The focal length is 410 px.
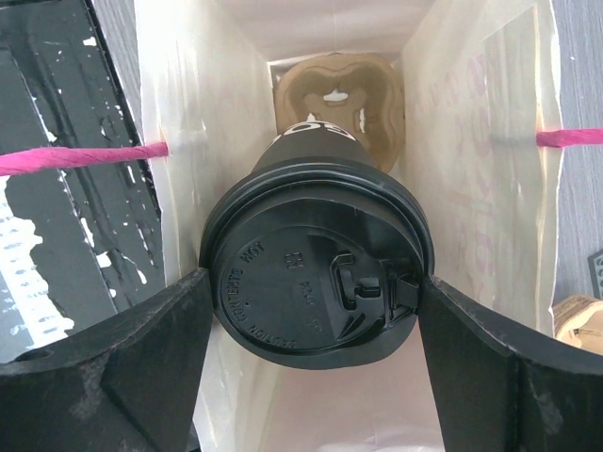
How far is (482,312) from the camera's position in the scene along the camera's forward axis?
10.0 centimetres

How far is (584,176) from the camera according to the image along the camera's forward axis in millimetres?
497

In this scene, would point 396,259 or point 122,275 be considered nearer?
point 396,259

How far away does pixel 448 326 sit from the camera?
109 millimetres

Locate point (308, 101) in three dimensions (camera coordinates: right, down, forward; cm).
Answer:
(0.7, -11.4, 37.3)

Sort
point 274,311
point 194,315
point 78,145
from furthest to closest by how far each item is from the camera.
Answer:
point 78,145 → point 274,311 → point 194,315

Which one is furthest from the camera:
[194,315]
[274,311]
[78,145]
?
[78,145]

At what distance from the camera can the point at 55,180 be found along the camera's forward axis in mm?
341

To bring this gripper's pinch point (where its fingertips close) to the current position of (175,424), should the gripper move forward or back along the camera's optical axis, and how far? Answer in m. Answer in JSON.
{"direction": "back", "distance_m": 0.040}

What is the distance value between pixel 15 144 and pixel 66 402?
337 mm

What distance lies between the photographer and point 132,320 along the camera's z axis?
98 millimetres

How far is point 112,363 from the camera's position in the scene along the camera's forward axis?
7.7 cm

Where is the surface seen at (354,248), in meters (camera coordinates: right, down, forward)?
(0.017, 0.007, 0.131)

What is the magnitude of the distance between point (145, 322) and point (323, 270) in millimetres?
61

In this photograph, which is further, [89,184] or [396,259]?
[89,184]

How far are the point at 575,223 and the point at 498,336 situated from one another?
1.717 feet

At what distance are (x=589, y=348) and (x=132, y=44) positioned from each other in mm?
594

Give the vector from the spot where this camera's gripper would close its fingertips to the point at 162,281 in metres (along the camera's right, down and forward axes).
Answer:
(-0.131, 0.030, 0.228)

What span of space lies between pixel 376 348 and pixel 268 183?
0.072 metres

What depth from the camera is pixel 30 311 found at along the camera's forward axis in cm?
34.9

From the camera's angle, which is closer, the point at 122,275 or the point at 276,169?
the point at 276,169

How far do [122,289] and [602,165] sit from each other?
0.580 m

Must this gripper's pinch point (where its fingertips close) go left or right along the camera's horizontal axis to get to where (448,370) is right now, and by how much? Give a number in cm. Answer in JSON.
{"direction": "right", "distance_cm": 3.5}

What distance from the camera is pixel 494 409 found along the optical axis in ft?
0.263

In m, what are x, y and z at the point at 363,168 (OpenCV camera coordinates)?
(0.021, -0.019, 0.136)

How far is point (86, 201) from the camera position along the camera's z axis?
0.351 m

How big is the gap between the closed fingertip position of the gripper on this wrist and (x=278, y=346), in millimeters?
29
